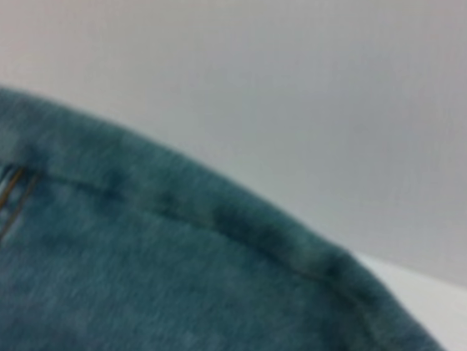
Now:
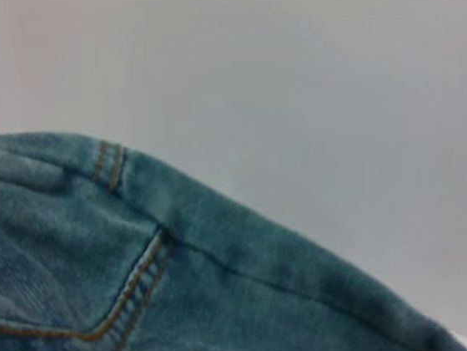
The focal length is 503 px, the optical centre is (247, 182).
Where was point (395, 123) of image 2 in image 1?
[292, 31]
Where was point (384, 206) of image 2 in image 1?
[289, 122]
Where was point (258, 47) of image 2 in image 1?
out of view
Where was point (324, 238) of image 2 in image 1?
[237, 161]
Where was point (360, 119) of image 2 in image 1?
[259, 30]
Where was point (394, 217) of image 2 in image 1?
[300, 134]
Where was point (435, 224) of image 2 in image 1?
[337, 137]
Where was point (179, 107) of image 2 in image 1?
[81, 27]
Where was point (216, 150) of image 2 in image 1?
[124, 74]
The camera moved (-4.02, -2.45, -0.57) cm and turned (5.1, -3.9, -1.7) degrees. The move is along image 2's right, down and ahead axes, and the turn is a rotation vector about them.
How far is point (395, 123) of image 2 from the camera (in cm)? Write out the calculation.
Match in image 1: (292, 31)
Lens distortion: small
Corrected for the turn = (292, 31) rotated by (-5.1, 3.9, 1.7) degrees = (329, 79)
Parallax in x = 329 - 395 = -66 px
Pixels from centre = 329 - 247 = 82 px
Depth = (focal length * move right - pixels from centre * move ahead) / parallax = (503 * (-4.02) - 82 * (-0.57)) / (-66) = (-2022.06 - (-46.74)) / (-66) = -1975.32 / (-66) = 29.9 cm
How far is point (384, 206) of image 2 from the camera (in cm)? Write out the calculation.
Match in image 1: (289, 122)
Lens distortion: small
Corrected for the turn = (289, 122) rotated by (-5.1, 3.9, 1.7) degrees = (324, 169)
Parallax in x = 324 - 384 = -60 px
Pixels from centre = 324 - 247 = 77 px
Depth = (focal length * move right - pixels from centre * move ahead) / parallax = (503 * (-4.02) - 77 * (-0.57)) / (-60) = (-2022.06 - (-43.89)) / (-60) = -1978.17 / (-60) = 33.0 cm
